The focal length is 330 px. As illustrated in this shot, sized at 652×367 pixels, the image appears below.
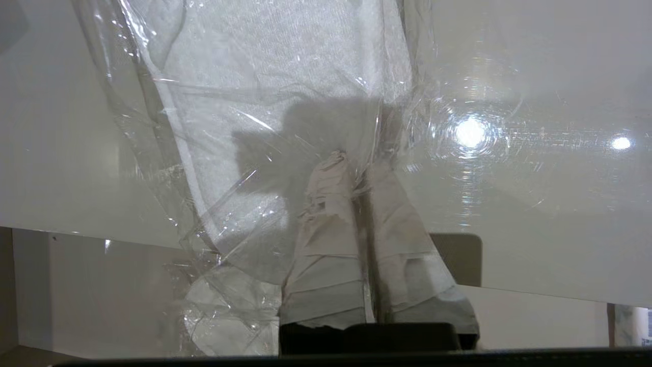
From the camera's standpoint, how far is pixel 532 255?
0.223 metres
